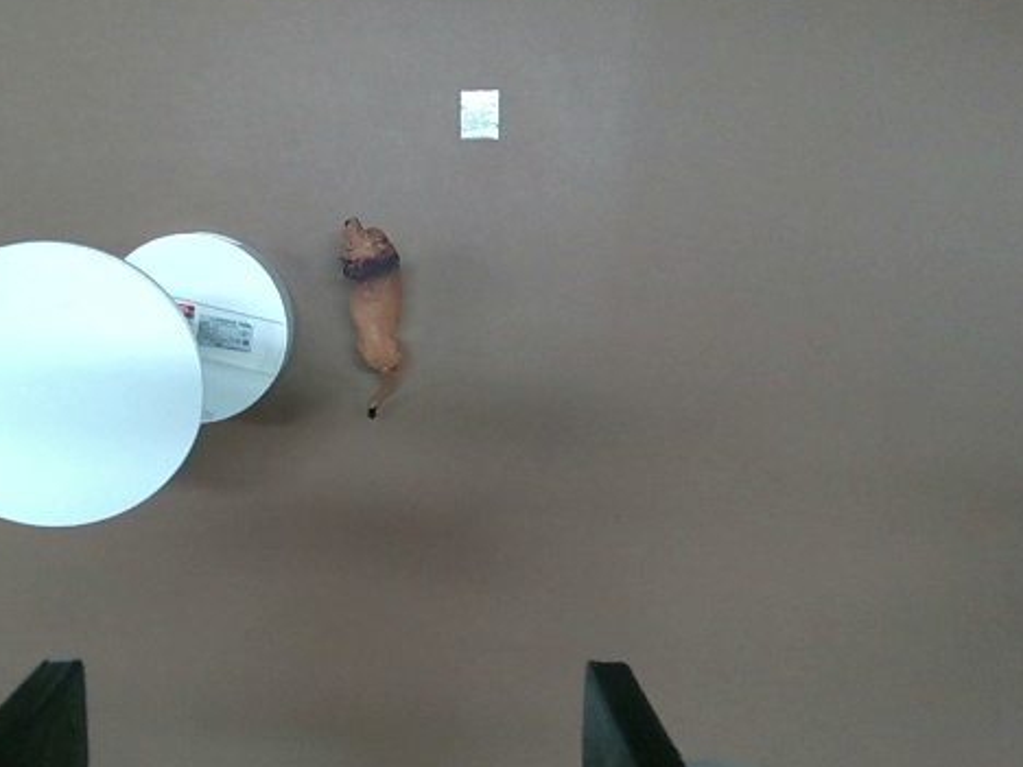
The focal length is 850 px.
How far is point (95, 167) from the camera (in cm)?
53.8
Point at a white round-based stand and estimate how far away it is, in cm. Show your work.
Position in the image: (46, 368)
Edges: (49, 243), (49, 525)
Size in pixels = 525 - 243 = 282 px
Physical size: about 11.6 cm
Distance = focal length * physical size / size in pixels = 850 * 11.6 / 282 = 35.0 cm
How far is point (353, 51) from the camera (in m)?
0.52
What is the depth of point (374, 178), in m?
0.54
